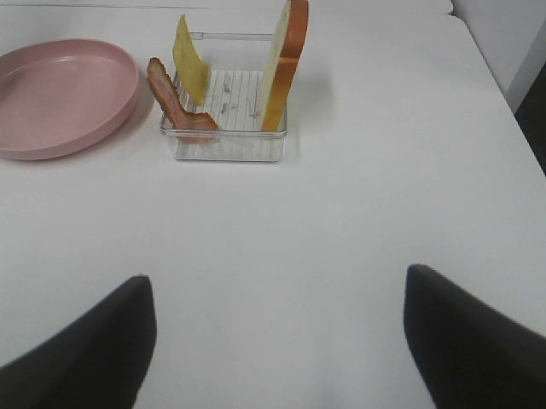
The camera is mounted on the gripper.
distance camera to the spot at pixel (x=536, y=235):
413 mm
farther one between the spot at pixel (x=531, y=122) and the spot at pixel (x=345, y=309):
the spot at pixel (x=531, y=122)
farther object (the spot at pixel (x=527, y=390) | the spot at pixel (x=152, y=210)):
the spot at pixel (x=152, y=210)
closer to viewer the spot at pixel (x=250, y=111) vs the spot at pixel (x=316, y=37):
the spot at pixel (x=250, y=111)
